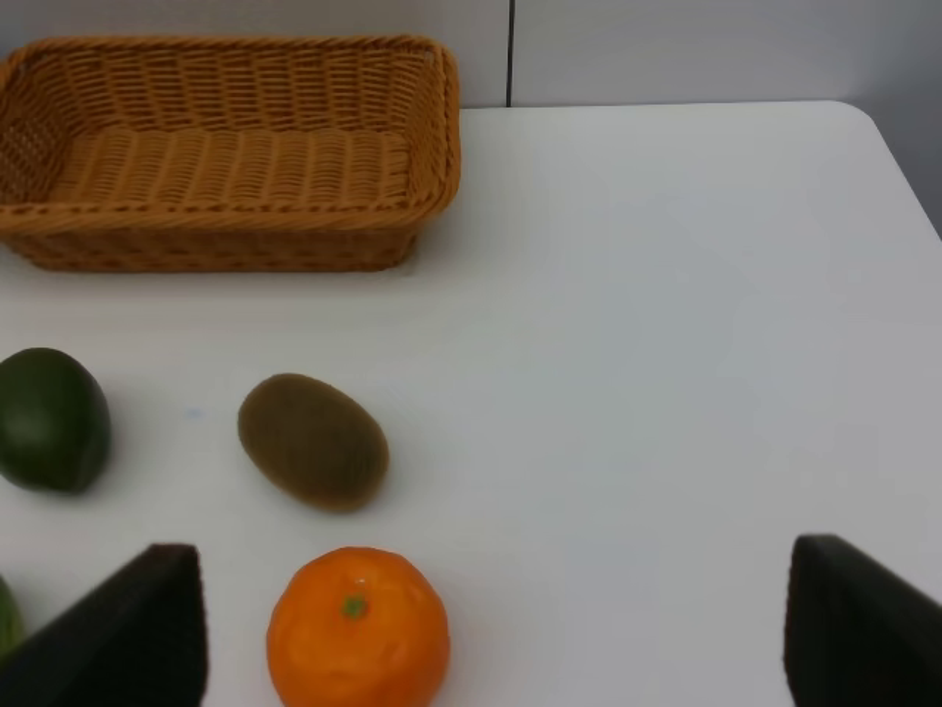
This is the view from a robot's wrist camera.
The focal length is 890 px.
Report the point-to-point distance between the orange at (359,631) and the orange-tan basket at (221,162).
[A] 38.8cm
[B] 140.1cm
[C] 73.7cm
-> [A] 38.8cm
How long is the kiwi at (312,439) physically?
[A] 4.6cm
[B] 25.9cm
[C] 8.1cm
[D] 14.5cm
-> [C] 8.1cm
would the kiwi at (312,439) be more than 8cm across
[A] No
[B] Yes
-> [A] No
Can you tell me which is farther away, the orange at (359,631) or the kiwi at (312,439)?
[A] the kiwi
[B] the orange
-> [A] the kiwi
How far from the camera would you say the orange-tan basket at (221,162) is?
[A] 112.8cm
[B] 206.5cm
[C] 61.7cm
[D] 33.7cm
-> [C] 61.7cm
